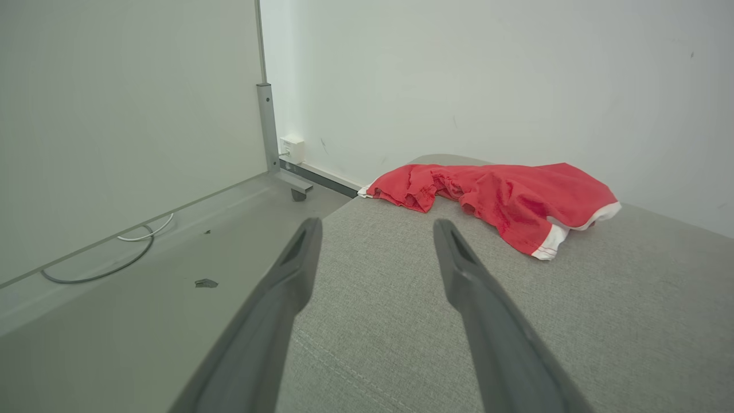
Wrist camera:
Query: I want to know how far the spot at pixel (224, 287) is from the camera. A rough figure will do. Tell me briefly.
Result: It's 67cm away.
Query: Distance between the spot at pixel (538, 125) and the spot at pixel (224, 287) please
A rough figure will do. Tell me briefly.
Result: The distance is about 83cm.
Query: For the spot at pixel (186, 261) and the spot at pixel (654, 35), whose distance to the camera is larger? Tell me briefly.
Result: The spot at pixel (186, 261), by depth.
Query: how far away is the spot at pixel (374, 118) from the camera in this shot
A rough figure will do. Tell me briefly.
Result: It's roughly 87cm from the lens.
